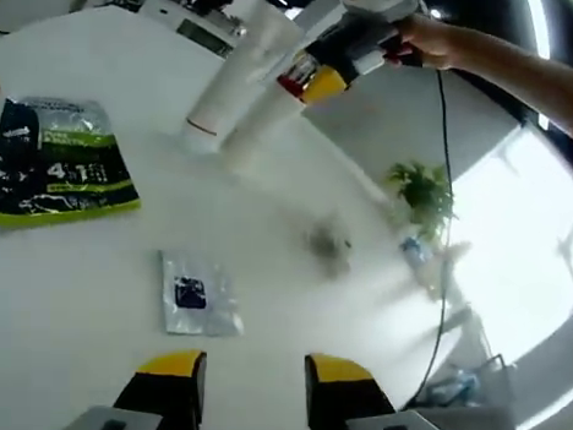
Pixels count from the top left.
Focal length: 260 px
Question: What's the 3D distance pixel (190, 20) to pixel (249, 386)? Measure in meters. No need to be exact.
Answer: Roughly 2.46 meters

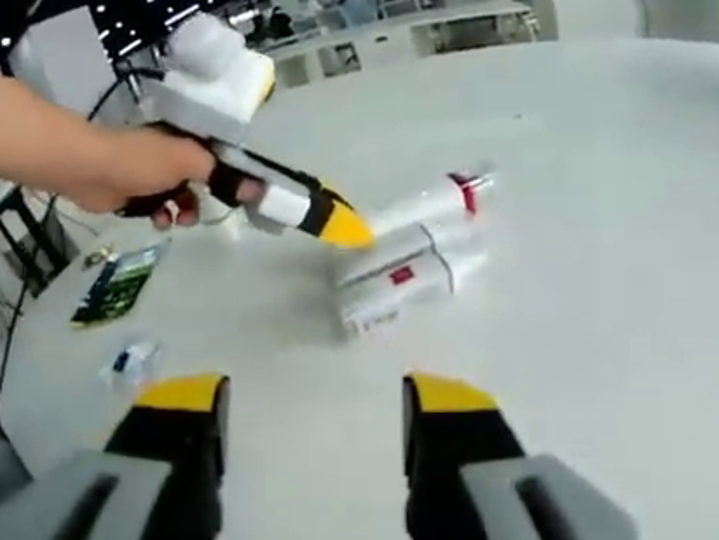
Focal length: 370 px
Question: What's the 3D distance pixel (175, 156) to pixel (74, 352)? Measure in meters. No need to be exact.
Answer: Roughly 0.29 meters

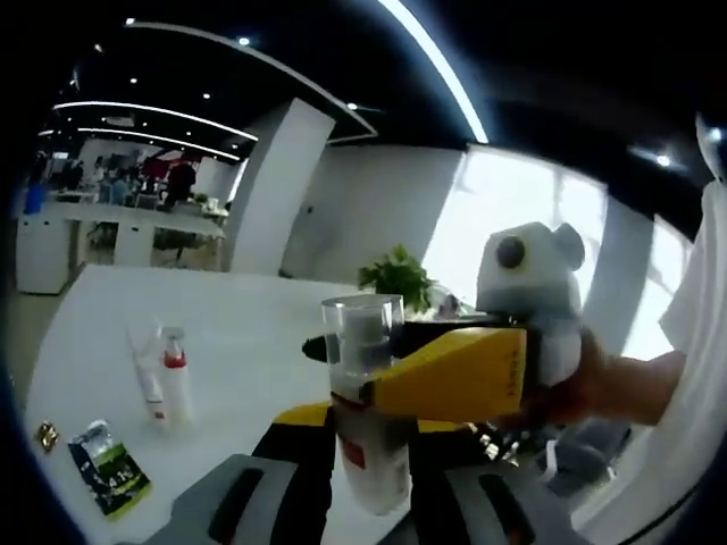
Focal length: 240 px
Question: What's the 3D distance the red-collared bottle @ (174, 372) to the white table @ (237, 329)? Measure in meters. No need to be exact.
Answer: Roughly 0.39 meters

